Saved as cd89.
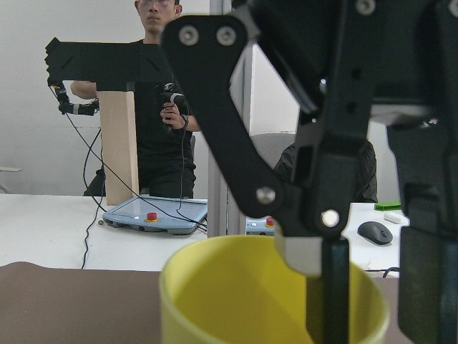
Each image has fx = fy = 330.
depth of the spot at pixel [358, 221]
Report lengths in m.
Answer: About 1.078 m from the camera.
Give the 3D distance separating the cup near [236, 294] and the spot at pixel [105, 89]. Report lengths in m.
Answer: approx 1.077 m
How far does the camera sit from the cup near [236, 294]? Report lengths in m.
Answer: The camera is 0.137 m from the cup near [236, 294].
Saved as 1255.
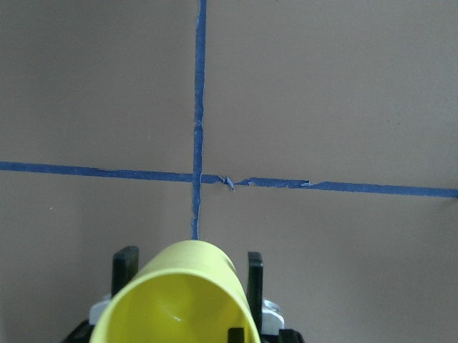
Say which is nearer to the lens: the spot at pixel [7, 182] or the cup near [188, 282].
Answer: The cup near [188, 282], it seems.
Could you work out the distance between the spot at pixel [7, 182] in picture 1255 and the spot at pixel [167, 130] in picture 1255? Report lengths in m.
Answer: Straight line: 0.192 m.
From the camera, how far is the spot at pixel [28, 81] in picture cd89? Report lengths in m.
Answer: Roughly 2.313 m.
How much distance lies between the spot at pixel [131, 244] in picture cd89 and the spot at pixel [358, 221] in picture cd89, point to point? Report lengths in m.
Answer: Estimated: 0.704 m.
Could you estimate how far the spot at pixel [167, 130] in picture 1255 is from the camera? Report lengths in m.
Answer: Somewhere near 0.358 m.
